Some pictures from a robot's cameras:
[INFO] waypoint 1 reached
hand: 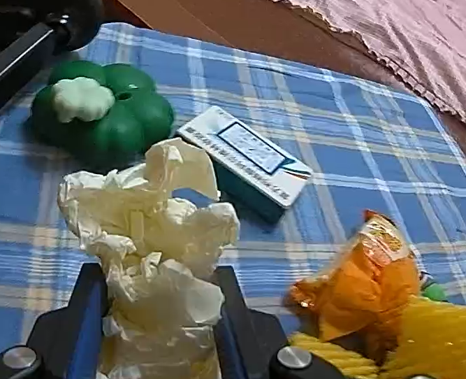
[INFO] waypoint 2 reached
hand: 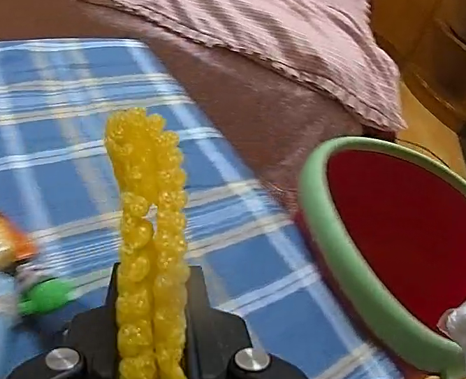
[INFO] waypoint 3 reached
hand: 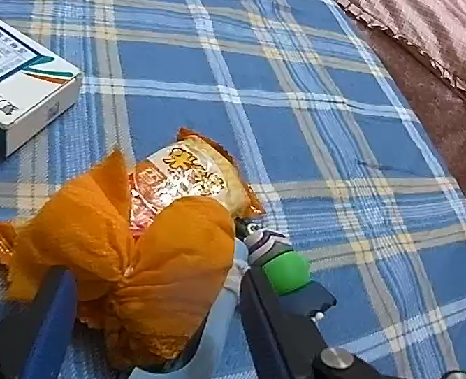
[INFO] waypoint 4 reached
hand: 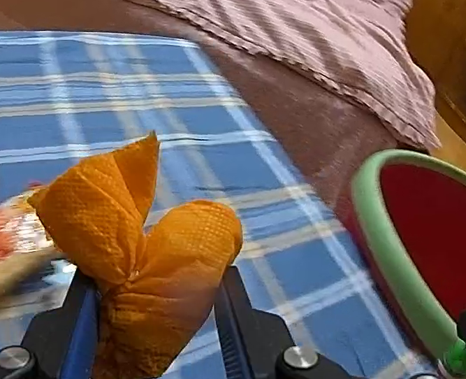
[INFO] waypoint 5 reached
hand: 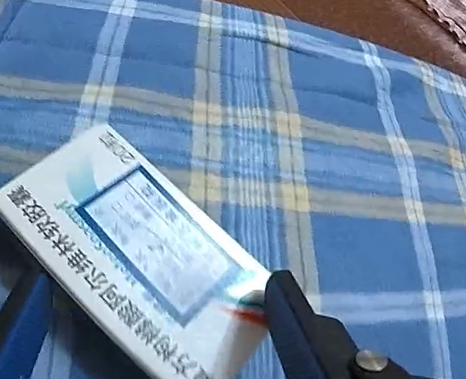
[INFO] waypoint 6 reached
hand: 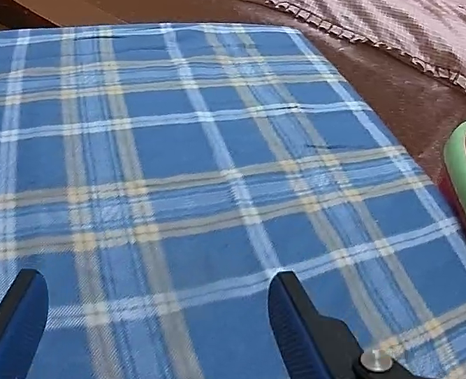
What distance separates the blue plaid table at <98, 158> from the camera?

Roughly 11.3 in

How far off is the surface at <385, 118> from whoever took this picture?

Roughly 30.9 in

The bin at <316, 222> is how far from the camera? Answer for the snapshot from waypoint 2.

Roughly 11.8 in

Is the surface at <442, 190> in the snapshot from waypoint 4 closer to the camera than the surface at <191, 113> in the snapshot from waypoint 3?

No

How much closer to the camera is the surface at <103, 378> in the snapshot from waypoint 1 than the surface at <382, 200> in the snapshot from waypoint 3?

5.4 in

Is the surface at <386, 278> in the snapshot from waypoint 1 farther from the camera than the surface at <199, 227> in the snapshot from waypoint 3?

Yes

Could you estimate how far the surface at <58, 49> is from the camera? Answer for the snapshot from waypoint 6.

Roughly 14.6 in

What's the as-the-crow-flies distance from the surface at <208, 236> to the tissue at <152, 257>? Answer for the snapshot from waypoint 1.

Roughly 0.6 in

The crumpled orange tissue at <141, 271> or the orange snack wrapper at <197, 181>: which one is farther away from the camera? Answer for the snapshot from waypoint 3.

The orange snack wrapper

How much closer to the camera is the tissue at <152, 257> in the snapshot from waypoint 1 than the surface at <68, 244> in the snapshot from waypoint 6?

5.1 in

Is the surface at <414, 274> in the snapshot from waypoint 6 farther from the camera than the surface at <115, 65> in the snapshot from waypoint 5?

Yes

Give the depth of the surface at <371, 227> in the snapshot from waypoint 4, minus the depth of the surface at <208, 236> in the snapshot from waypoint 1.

7.4 in

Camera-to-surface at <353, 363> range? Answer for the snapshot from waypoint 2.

Roughly 9.9 in

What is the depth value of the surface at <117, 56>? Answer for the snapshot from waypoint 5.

Roughly 7.3 in

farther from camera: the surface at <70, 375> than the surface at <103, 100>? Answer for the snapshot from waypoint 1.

No

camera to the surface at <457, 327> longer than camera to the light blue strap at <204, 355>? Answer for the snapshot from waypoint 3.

Yes

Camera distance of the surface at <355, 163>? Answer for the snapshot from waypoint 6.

Roughly 13.3 in

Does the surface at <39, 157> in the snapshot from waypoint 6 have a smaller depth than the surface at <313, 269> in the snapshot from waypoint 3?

No

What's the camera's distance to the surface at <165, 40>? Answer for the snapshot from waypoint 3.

Roughly 9.7 in

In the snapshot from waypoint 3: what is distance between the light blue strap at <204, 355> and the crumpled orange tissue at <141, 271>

Roughly 1.4 in

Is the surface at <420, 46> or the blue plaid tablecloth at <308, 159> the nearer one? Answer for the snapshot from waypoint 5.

The blue plaid tablecloth at <308, 159>

